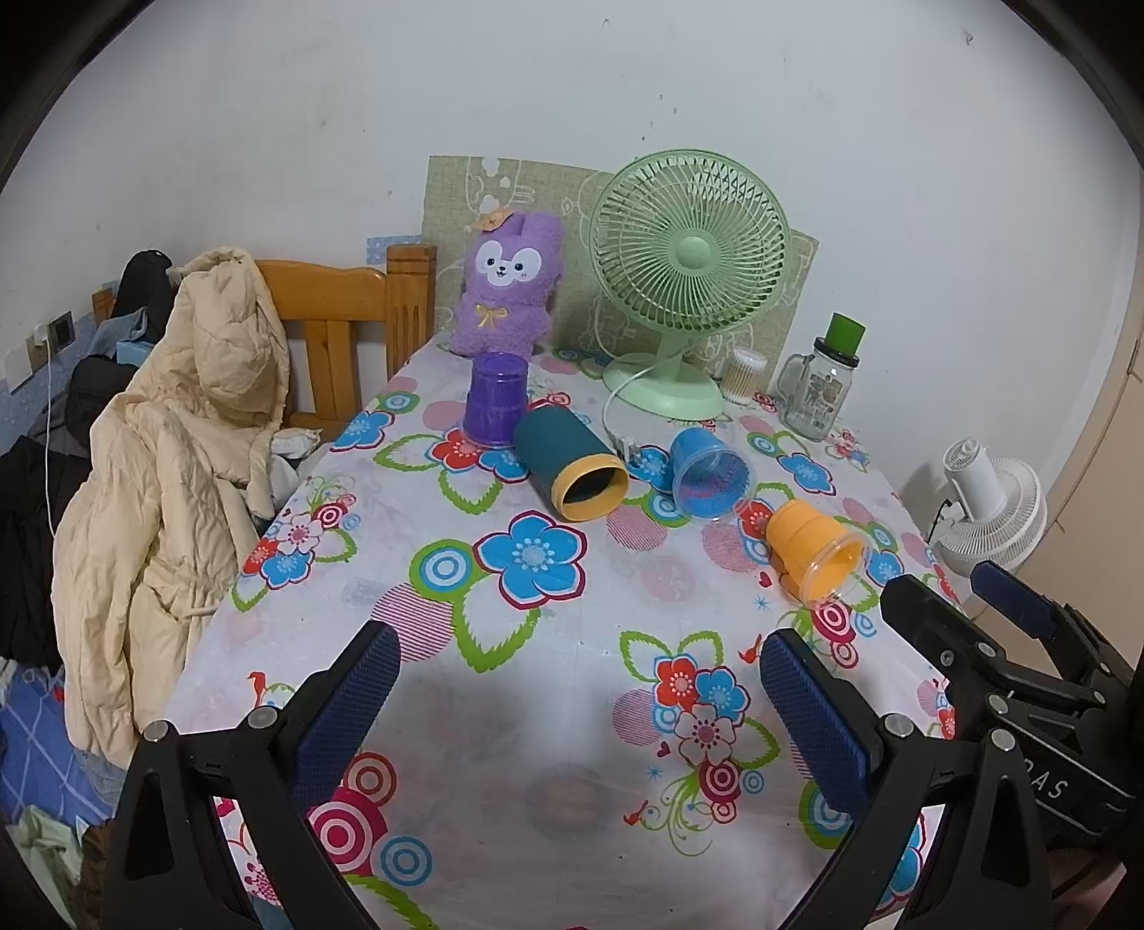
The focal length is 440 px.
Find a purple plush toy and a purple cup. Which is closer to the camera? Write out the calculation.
Purple plush toy: pixel (514, 266), depth: about 51.5 cm
Purple cup: pixel (498, 388), depth: about 38.9 cm
Depths: 38.9 < 51.5
Closer to the camera: purple cup
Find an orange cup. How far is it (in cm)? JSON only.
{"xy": [816, 550], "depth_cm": 30.6}
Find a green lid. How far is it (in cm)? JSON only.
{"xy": [844, 334], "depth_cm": 49.4}
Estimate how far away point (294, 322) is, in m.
0.60
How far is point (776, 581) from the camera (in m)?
0.35
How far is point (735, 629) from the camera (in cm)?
30.5
